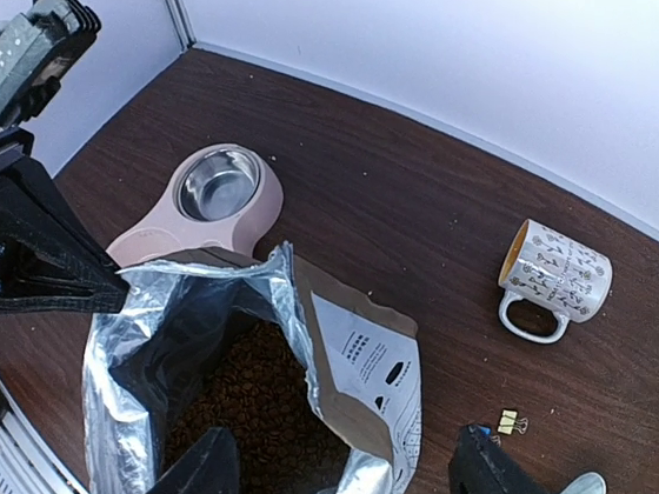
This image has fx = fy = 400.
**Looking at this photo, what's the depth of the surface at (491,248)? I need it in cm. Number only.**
49.3

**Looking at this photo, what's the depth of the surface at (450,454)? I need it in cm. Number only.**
38.2

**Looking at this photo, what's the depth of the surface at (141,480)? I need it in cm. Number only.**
14.3

